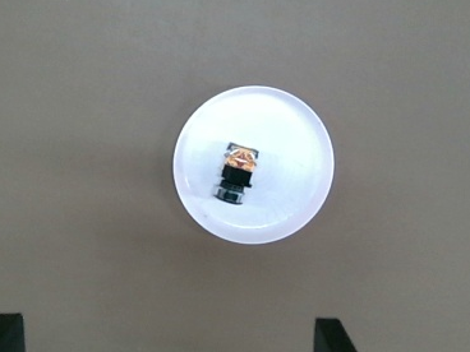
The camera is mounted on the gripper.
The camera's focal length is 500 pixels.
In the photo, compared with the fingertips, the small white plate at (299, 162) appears higher.
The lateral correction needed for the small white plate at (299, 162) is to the right.
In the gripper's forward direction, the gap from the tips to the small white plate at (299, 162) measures 42.0 centimetres.
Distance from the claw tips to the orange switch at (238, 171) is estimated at 39.8 centimetres.
